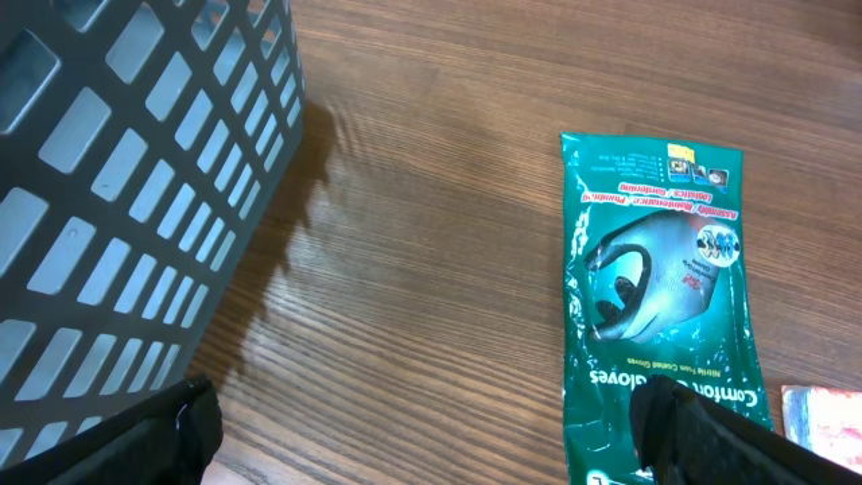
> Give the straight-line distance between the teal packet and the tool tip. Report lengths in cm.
about 25.7 cm
